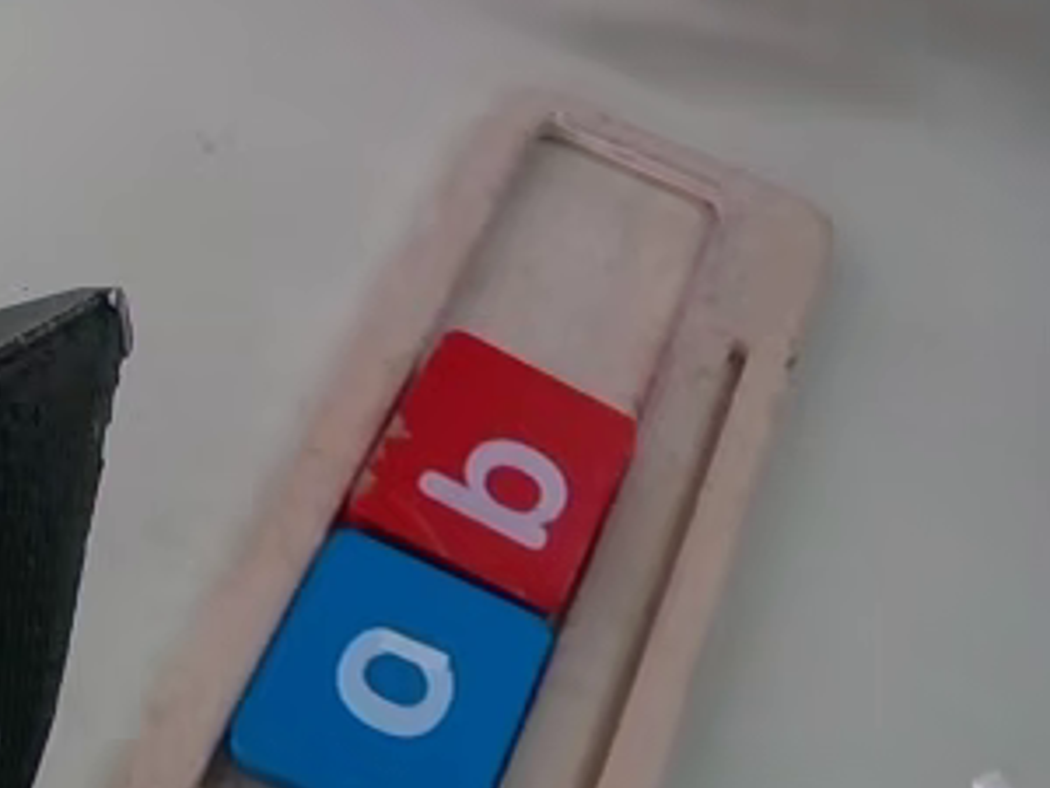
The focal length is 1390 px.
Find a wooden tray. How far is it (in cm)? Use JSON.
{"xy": [582, 243], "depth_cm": 21.5}
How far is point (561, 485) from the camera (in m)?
0.185
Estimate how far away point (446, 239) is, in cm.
20.9
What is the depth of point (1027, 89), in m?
0.253
